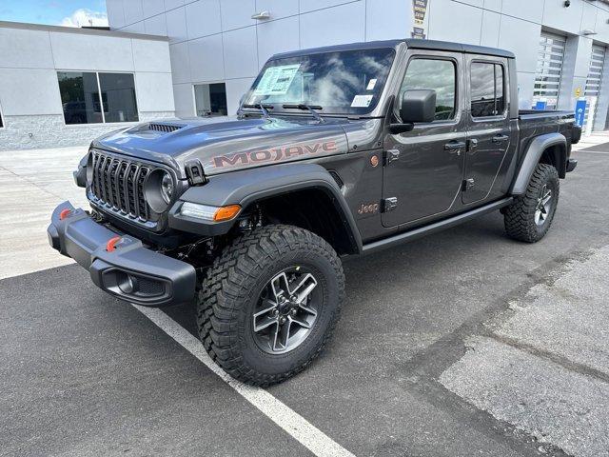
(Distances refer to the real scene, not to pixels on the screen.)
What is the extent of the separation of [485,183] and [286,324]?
251 cm

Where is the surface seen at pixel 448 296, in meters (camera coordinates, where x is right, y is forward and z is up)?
(1.20, 3.80, -0.56)

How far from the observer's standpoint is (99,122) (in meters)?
15.6

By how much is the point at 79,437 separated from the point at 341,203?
1.86 meters

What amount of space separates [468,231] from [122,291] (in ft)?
14.3

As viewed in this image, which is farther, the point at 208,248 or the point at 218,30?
the point at 218,30

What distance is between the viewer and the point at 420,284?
406 centimetres

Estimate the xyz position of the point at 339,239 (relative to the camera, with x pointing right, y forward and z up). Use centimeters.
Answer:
(23, 304, -7)

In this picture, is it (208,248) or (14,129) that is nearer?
(208,248)

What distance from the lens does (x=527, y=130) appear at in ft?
15.3

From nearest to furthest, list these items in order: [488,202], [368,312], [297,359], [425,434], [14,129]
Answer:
1. [425,434]
2. [297,359]
3. [368,312]
4. [488,202]
5. [14,129]

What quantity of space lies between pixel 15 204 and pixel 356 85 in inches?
244

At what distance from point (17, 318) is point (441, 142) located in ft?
11.6

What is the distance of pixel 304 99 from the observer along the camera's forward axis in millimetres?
3510

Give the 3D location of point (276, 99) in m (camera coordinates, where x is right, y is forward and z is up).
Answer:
(-0.23, 3.70, 1.04)

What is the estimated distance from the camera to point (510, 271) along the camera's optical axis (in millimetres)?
4336

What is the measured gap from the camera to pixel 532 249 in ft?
16.3

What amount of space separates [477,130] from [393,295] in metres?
1.60

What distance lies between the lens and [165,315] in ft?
11.5

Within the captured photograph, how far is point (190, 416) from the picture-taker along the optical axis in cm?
241

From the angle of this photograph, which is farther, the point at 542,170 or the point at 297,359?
the point at 542,170

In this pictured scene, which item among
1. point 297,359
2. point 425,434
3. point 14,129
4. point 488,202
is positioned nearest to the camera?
point 425,434

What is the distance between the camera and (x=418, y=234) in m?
3.60
